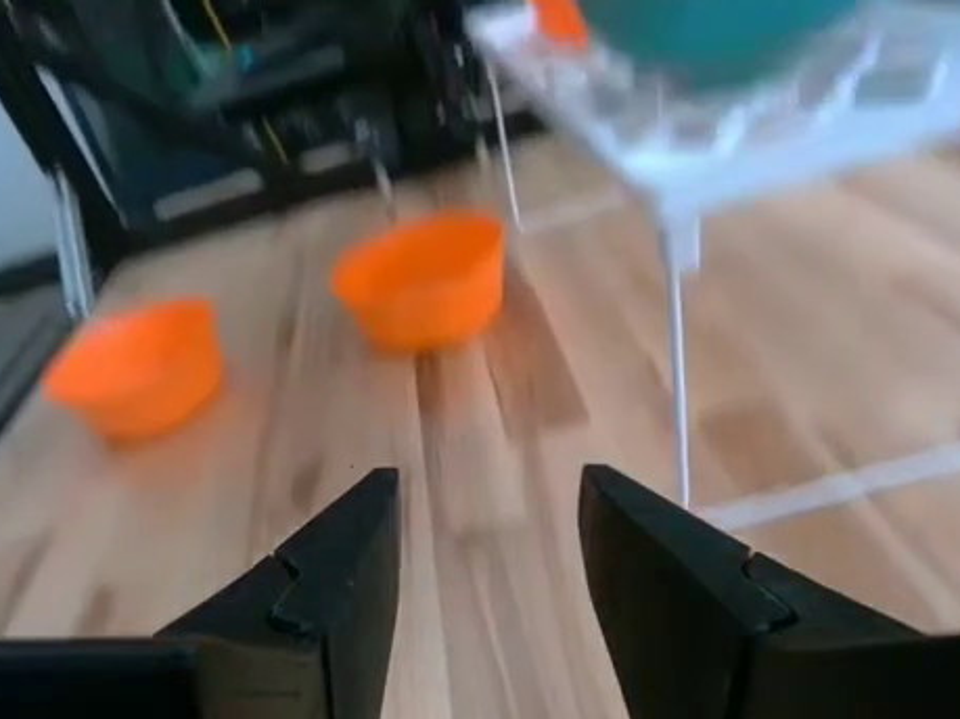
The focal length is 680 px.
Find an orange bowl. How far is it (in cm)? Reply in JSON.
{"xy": [450, 247], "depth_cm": 49.0}
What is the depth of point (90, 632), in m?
0.32
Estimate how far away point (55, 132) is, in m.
0.68
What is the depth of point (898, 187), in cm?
44.4
